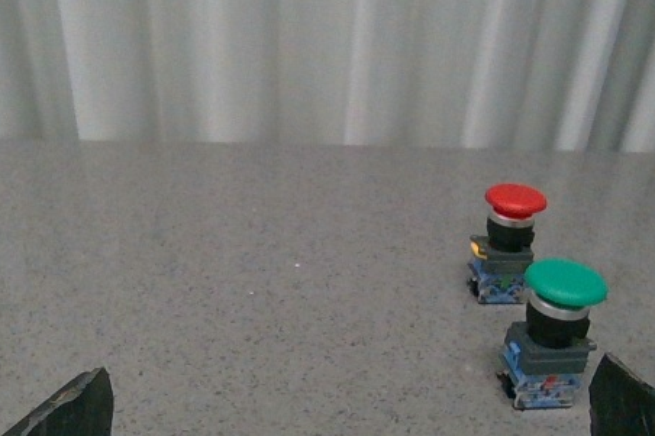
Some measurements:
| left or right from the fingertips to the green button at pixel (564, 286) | right |
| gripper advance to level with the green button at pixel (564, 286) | 0.151 m |
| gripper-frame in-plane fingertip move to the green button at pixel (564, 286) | right: 0.121 m, down: 0.080 m |
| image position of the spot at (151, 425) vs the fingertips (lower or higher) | lower |
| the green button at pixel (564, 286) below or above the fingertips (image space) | above |
